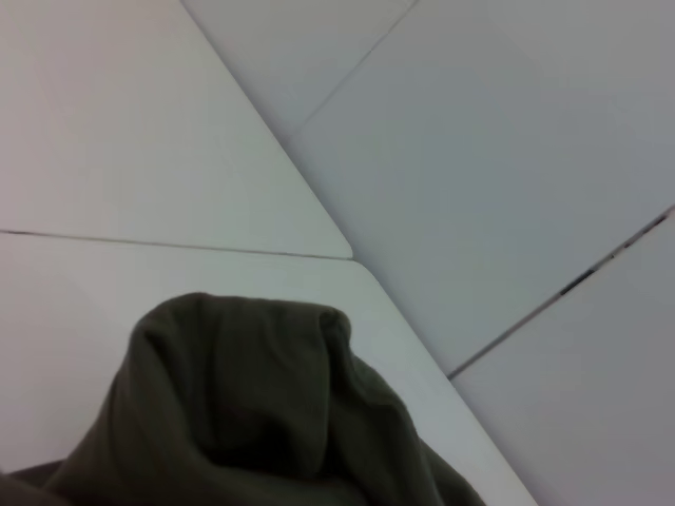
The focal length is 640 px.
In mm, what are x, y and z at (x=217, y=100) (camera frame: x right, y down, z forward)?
(-144, -200, 822)

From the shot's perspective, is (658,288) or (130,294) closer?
(130,294)

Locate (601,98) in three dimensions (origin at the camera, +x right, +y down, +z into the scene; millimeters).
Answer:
(287, -168, 686)

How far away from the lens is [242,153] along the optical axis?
764mm

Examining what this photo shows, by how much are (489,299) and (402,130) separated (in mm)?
235

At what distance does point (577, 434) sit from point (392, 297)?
0.839 ft

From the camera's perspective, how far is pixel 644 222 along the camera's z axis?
2.180 ft

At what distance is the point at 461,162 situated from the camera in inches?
29.93

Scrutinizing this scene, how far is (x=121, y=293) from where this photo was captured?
0.437 m

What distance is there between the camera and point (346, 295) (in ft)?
2.317

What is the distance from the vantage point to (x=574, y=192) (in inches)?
27.49

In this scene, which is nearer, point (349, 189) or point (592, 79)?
point (592, 79)

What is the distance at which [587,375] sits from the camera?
689mm

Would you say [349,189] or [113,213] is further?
[349,189]

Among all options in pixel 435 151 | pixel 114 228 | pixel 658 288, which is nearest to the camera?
pixel 114 228

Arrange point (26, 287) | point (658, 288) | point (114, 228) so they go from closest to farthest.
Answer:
point (26, 287) → point (114, 228) → point (658, 288)

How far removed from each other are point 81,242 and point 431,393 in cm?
40.7

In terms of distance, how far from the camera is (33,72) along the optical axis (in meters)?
0.547

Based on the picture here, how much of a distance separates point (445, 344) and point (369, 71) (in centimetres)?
35.7

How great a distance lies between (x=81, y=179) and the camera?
49.3cm

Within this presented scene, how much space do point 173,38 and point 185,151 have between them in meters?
0.274

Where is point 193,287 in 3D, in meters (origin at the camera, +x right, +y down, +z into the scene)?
(-0.107, 0.024, 0.503)

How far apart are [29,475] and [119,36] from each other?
1.874ft
